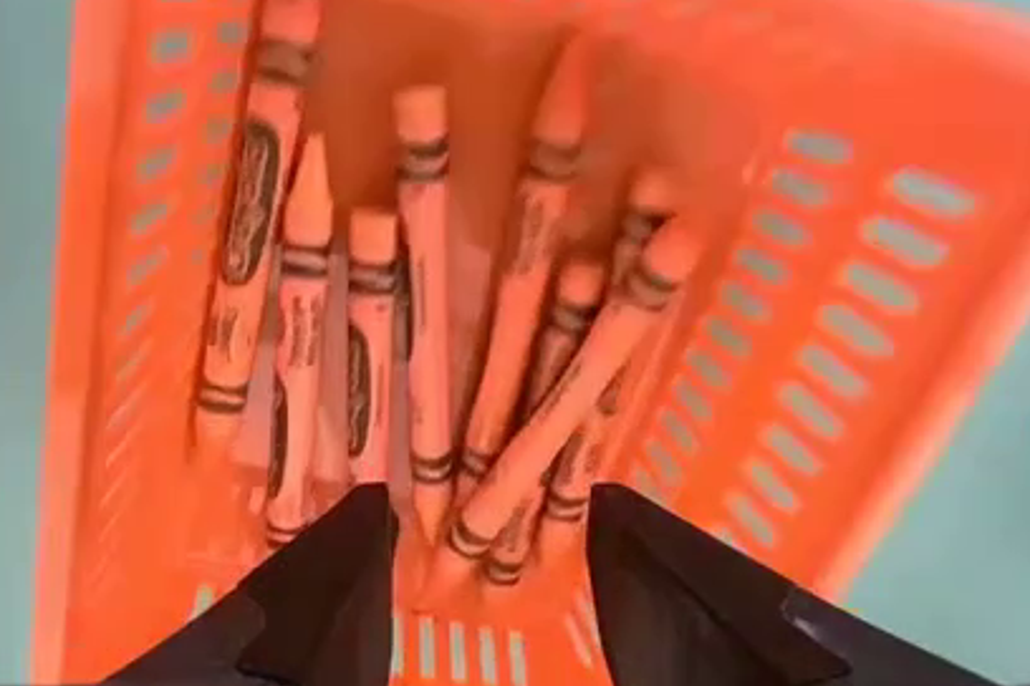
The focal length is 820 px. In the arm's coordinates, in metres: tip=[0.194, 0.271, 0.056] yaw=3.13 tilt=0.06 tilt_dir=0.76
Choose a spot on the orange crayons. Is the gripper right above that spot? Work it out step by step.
Orange crayons: pixel (430, 326)
Where the gripper would land: (482, 382)
Offset right in the image ≈ -0.009 m
Offset up in the image ≈ 0.012 m
Image right, in the arm's axes = (cos(yaw), sin(yaw)) = (cos(3.13), sin(3.13)) = (-1.000, 0.012)
Image up, in the arm's axes = (-sin(yaw), cos(yaw)) = (-0.012, -1.000)
Move = offset right · image right + offset up · image up = -0.009 · (-1.000, 0.012) + 0.012 · (-0.012, -1.000) = (0.009, -0.012) m
Goal = tip + move = (0.194, 0.271) + (0.009, -0.012) = (0.203, 0.259) m
Length of the move = √(0.009² + (-0.012)²) = 0.015 m
Lined up (within 0.02 m)? 0.015 < 0.02, so yes
